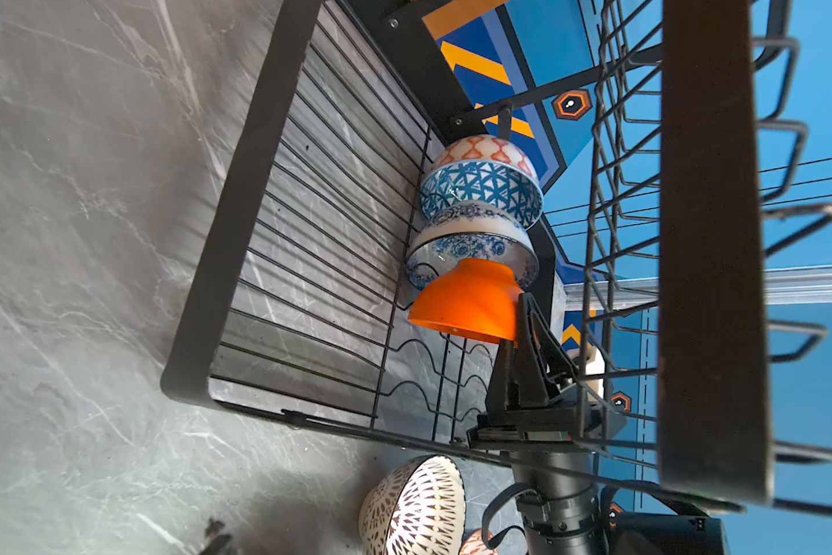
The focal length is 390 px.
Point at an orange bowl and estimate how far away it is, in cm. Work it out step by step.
Position in the image: (468, 302)
Edges: (425, 287), (516, 308)
Size in the image = √((516 - 425)² + (308 - 287)²) = 93 px
Actual size ≈ 7.1 cm
Distance from the camera = focal length · actual size / size in the image = 390 · 7.1 / 93 = 29.8 cm
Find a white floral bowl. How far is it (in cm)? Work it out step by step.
Position in the image: (472, 230)
Edges: (411, 245), (530, 244)
Size in the image = √((530 - 411)² + (245 - 244)²) = 119 px
Actual size ≈ 9.9 cm
Distance from the camera = focal length · actual size / size in the image = 390 · 9.9 / 119 = 32.4 cm
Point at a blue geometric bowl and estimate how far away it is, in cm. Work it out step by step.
Position in the image: (492, 182)
Edges: (421, 186), (542, 197)
Size in the image = √((542 - 421)² + (197 - 186)²) = 121 px
Actual size ≈ 10.9 cm
Distance from the camera = focal length · actual size / size in the image = 390 · 10.9 / 121 = 35.1 cm
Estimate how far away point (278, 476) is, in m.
0.27
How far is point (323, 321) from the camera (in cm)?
29.1
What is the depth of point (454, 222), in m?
0.31
